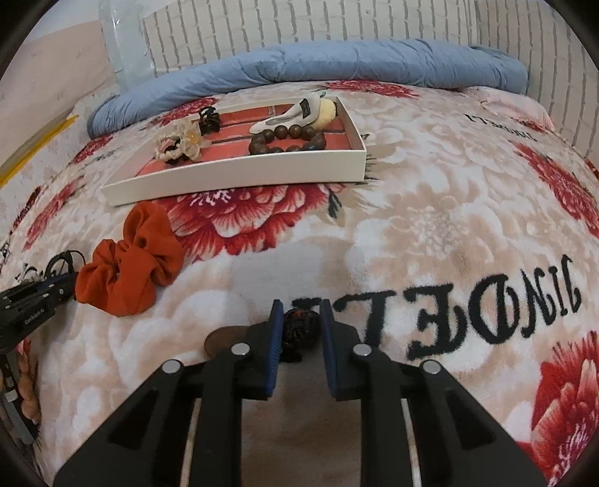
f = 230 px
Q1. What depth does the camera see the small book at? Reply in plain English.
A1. I can't see the small book here.

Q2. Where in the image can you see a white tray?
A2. column 232, row 175

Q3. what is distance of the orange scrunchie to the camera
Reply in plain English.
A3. From the lens, the orange scrunchie is about 12.2 cm away.

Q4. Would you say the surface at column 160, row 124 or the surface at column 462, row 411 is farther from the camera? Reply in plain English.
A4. Of the surface at column 160, row 124 and the surface at column 462, row 411, the more distant from the viewpoint is the surface at column 160, row 124.

